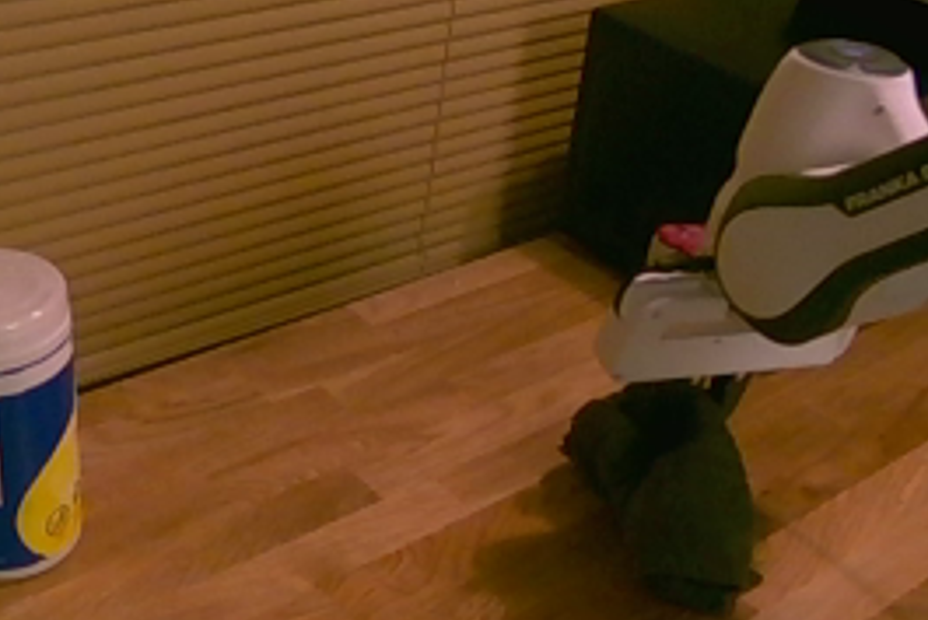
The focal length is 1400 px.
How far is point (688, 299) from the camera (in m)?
0.939
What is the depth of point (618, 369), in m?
0.962
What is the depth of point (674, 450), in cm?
105.6
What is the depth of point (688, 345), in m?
0.967
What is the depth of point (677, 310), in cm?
93.9
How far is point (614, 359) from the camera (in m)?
0.959
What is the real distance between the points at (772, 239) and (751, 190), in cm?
4.1
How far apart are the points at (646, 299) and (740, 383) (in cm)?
13.8
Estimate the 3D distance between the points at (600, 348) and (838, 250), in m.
0.249
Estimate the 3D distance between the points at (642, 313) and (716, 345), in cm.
7.6
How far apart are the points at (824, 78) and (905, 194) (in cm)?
14.9
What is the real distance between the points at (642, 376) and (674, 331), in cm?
4.0
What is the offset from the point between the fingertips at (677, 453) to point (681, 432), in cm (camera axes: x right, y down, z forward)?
-0.5, -1.8, -3.5
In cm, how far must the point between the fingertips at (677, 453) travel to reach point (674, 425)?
4.5
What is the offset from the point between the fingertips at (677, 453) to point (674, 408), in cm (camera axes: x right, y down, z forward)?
-1.2, -3.7, -4.3
